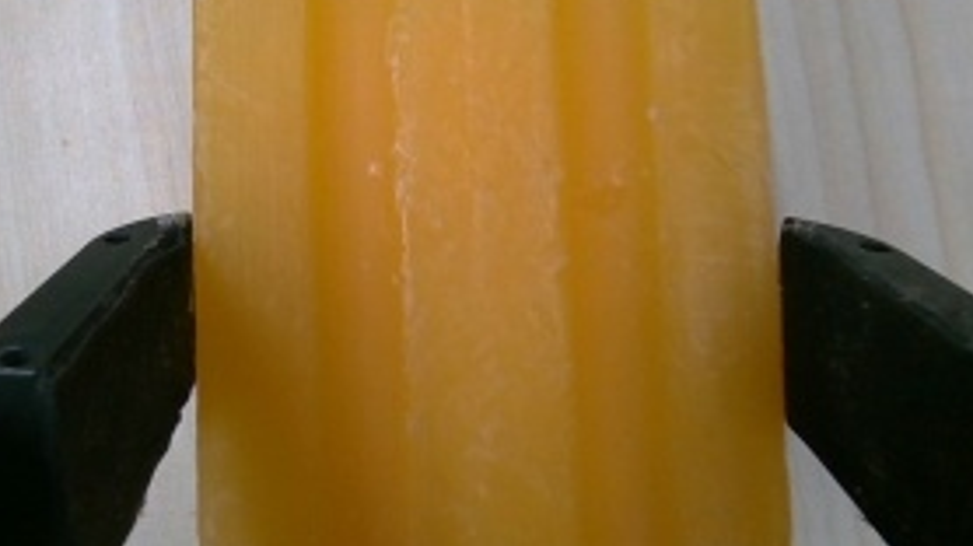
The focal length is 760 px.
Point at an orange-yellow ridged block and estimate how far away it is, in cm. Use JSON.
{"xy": [484, 239], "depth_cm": 9.2}
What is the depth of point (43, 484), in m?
0.064
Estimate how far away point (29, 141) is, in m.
0.177
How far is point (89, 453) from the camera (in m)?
0.069
